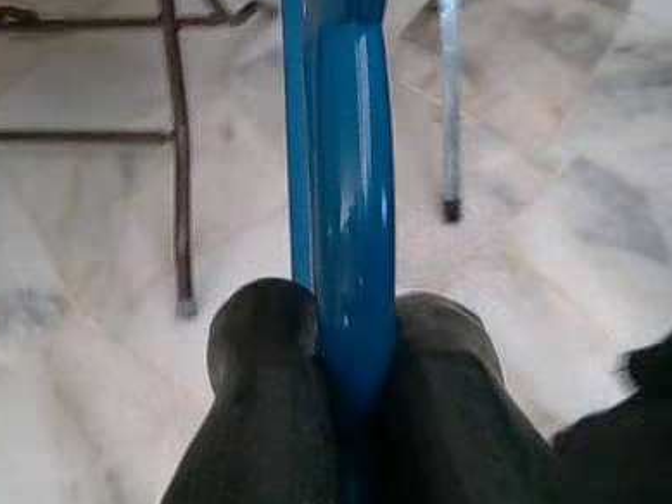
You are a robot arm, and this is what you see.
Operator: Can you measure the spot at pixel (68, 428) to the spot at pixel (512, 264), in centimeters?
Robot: 59.1 centimeters.
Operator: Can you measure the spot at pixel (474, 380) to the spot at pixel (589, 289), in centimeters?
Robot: 87.4 centimeters.
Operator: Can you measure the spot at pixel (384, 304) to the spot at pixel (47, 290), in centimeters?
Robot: 94.2 centimeters.
